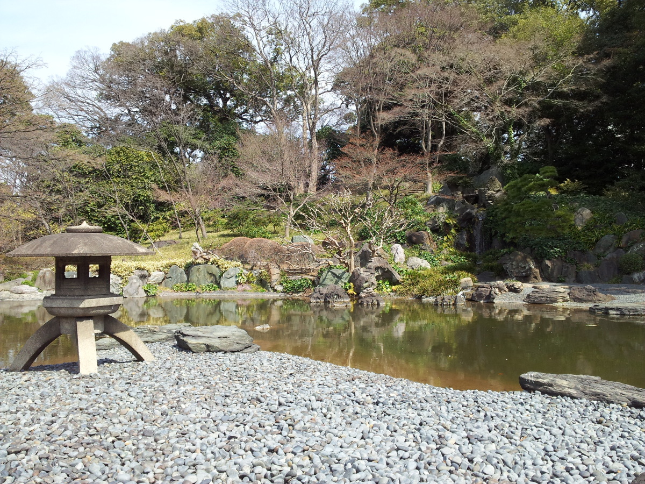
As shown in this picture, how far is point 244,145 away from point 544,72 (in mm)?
13060

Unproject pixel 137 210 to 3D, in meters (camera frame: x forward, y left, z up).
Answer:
(20.06, 8.41, 1.43)

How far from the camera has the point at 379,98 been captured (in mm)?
19984

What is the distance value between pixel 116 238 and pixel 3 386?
1749mm

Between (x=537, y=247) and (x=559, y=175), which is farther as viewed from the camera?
(x=559, y=175)

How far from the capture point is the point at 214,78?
81.6 feet

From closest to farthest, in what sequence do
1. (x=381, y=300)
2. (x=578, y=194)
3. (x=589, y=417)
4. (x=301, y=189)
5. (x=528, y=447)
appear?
(x=528, y=447)
(x=589, y=417)
(x=381, y=300)
(x=578, y=194)
(x=301, y=189)

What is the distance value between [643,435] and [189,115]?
22787 mm

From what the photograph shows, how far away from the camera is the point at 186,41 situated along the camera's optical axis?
77.9 ft

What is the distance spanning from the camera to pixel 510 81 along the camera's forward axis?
17375 mm

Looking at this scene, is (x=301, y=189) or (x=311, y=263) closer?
(x=311, y=263)

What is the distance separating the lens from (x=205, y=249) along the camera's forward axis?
606 inches

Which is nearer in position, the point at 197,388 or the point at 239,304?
the point at 197,388

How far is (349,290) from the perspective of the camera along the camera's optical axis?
12391mm

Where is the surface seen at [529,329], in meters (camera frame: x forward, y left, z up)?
(7.95, -3.72, -1.57)

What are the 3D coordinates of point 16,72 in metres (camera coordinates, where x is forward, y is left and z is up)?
(9.18, 6.36, 3.51)

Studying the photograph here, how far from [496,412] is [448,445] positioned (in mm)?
932

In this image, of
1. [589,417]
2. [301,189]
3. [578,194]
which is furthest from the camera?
[301,189]

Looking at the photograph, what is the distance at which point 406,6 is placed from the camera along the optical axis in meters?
21.6

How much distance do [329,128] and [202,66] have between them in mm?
7558

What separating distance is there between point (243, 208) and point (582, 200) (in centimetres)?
1301

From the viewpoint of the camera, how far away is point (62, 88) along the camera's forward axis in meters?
23.3

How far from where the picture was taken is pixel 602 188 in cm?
1655
